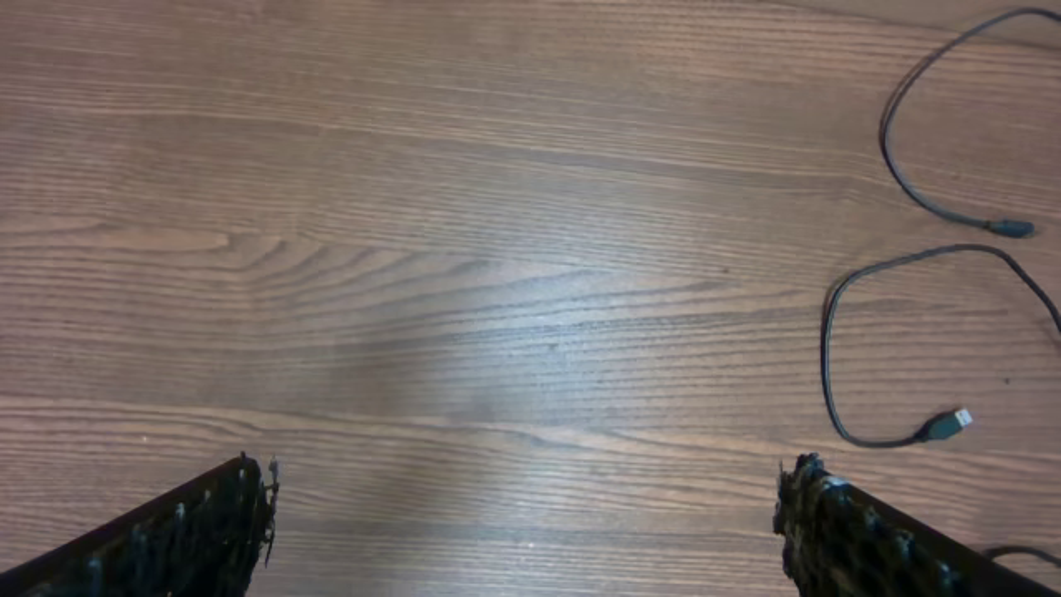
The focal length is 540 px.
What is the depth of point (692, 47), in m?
0.455
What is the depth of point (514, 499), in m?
0.386
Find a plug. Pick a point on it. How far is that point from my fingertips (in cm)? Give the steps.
Where the fingertips would meet: at (527, 490), depth ≈ 9.5 cm
Plug: at (945, 425), depth ≈ 42.9 cm
Ahead = object depth - fingertip depth = 42.9 - 9.5 = 33.4 cm
Right of the fingertips ≈ 33.3 cm
Down from the fingertips ≈ 6.7 cm
Straight-line distance = √(ahead² + right² + down²) = √(33.4² + 33.3² + 6.7²) = 47.6 cm
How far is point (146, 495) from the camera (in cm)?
35.5
